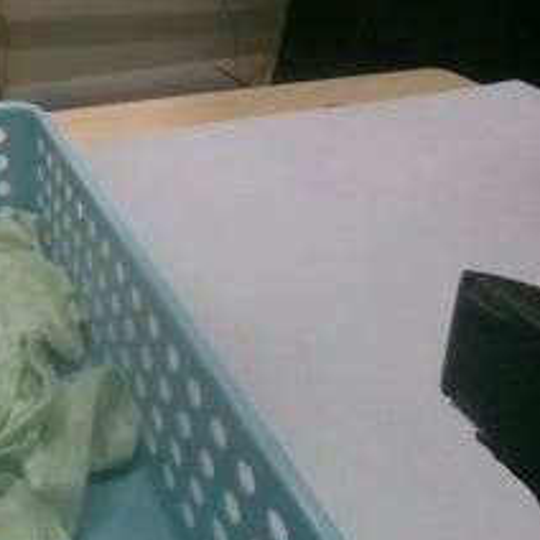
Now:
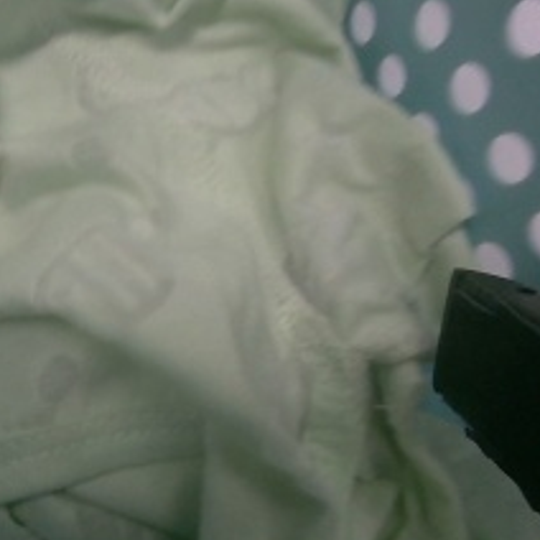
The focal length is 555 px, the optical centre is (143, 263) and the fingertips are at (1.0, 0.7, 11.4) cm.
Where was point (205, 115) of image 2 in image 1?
out of view
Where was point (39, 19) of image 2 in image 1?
out of view
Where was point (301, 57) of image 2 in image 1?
[20, 250]
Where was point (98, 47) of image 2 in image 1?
out of view
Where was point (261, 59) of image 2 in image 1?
[7, 255]
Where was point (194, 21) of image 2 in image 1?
out of view
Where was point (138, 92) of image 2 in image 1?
out of view
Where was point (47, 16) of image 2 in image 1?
out of view
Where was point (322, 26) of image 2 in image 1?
[28, 239]
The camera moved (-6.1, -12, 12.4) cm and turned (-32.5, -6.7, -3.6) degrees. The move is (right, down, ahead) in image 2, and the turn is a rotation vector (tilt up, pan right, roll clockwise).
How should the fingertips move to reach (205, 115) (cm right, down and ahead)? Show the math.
Match in image 1: out of view, so can't triangulate
Estimated depth ≈ 11.9 cm
Right of the camera = (x − centre x) × depth ÷ focal length = (205 − 143) × 11.9 ÷ 555 = 1.3 cm
Down from the camera = (y − centre y) × depth ÷ focal length = (115 − 263) × 11.9 ÷ 555 = -3.2 cm
Offset = (right, down, depth) − fingertips = (1.3, -3.2, 11.9) − (1.0, 0.7, 11.4) = (0.3, -3.9, 0.5) cm
Between the fingers? no
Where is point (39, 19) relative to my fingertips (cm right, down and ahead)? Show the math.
Match in image 1: out of view, so can't triangulate
Estimated depth ≈ 12.0 cm
Right of the camera = (x − centre x) × depth ÷ focal length = (39 − 143) × 12.0 ÷ 555 = -2.2 cm
Down from the camera = (y − centre y) × depth ÷ focal length = (19 − 263) × 12.0 ÷ 555 = -5.3 cm
Offset = (right, down, depth) − fingertips = (-2.2, -5.3, 12.0) − (1.0, 0.7, 11.4) = (-3.2, -6.0, 0.6) cm
Between the fingers? no
